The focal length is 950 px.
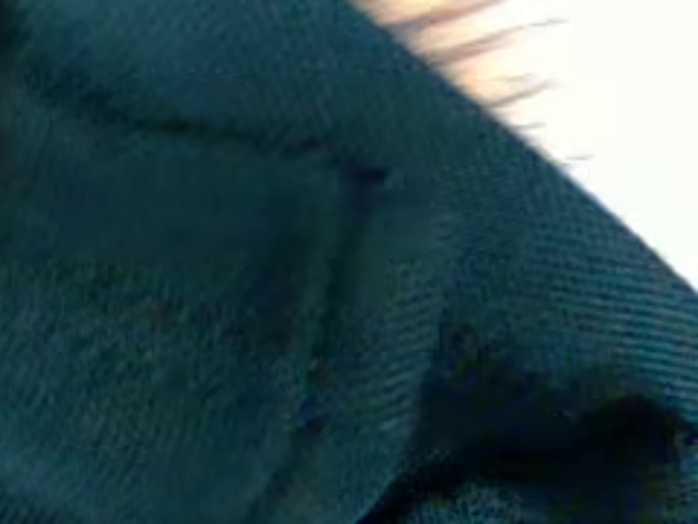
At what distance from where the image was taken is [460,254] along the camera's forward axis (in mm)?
82

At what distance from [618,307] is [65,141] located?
0.157 feet

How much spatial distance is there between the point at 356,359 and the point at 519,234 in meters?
0.017

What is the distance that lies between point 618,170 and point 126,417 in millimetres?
46

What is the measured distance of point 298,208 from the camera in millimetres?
79

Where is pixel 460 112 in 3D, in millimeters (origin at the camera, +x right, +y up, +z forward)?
(8, 12, 77)

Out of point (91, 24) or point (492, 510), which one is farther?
point (492, 510)

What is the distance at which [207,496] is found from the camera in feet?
0.290

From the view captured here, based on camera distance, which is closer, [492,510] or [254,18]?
[254,18]

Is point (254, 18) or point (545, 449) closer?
point (254, 18)

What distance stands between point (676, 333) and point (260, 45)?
4.3 cm

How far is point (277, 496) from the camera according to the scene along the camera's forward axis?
0.090 metres

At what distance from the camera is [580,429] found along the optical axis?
0.298 feet

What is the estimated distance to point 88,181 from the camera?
7.5 centimetres

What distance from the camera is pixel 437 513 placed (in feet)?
0.307

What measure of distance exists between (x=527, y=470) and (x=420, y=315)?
2.0 cm

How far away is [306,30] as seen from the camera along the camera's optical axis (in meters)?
0.072

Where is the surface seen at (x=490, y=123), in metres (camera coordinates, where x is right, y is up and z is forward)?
(0.011, 0.011, 0.078)

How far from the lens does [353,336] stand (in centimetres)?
8.4

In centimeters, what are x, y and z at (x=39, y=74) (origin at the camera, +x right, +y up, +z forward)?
(-2.4, 1.4, 6.9)
